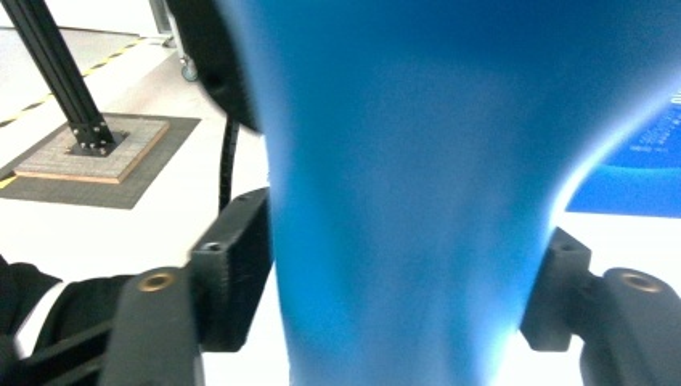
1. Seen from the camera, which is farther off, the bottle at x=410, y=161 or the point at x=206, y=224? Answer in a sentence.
Given the bottle at x=410, y=161 and the point at x=206, y=224, the farther one from the lens is the point at x=206, y=224.
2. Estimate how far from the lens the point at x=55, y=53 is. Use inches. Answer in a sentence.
In this image, the depth of the point at x=55, y=53 is roughly 47 inches.
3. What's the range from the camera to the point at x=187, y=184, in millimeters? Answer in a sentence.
The estimated depth of the point at x=187, y=184 from the camera is 1262 millimeters.
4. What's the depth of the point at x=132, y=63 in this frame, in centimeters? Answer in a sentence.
Along the camera's viewing axis, the point at x=132, y=63 is 208 centimeters out.
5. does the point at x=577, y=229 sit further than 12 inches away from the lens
no
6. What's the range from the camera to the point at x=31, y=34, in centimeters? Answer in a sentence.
Relative to the camera, the point at x=31, y=34 sits at a depth of 113 centimeters.
